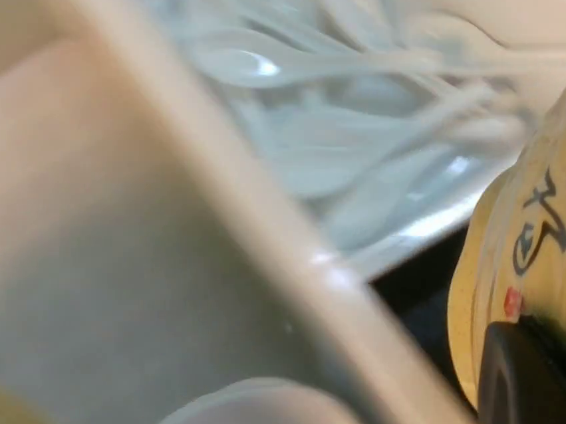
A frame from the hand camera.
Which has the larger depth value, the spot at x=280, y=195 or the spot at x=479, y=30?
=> The spot at x=479, y=30.
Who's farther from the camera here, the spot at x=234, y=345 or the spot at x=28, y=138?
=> The spot at x=28, y=138 is further.
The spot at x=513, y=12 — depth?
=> 36.4 centimeters or so.
